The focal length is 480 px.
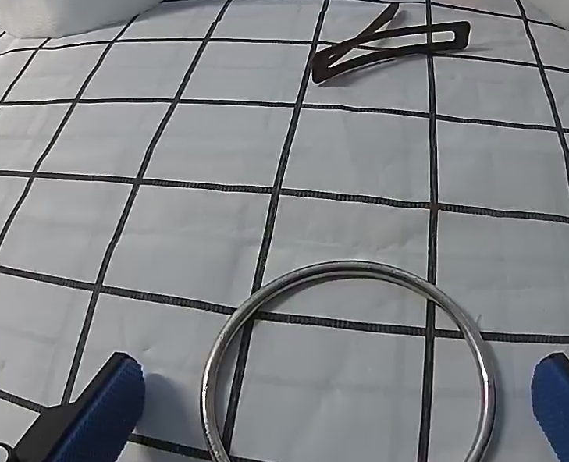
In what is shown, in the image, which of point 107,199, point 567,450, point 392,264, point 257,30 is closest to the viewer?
point 567,450

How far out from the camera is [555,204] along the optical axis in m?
0.13

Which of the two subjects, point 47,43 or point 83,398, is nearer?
point 83,398

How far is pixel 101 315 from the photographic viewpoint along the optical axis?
0.424 feet

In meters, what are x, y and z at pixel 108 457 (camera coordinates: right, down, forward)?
(-0.039, 0.048, 0.090)

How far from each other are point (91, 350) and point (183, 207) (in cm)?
5.1

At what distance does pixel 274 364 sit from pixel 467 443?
2.03 inches

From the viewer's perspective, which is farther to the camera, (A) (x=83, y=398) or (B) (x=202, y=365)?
(B) (x=202, y=365)

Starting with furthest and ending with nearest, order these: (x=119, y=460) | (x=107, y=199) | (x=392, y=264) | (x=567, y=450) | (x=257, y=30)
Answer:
(x=257, y=30) > (x=107, y=199) > (x=392, y=264) > (x=119, y=460) > (x=567, y=450)

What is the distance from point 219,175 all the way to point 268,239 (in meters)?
0.03

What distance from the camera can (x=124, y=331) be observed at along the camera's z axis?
0.13 m

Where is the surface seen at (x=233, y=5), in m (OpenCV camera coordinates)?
(-0.026, -0.105, 0.208)

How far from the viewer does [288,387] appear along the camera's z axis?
0.11 meters

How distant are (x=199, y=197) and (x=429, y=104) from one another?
0.09 m

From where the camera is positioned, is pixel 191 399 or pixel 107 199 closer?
pixel 191 399

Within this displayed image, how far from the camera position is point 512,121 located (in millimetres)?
154

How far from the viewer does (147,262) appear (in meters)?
0.14

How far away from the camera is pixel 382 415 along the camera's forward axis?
0.354ft

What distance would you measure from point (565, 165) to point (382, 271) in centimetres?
7.7

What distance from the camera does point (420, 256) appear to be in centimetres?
13.0

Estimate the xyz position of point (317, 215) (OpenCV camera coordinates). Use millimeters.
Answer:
(10, -4, 140)

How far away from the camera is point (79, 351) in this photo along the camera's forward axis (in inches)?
4.88
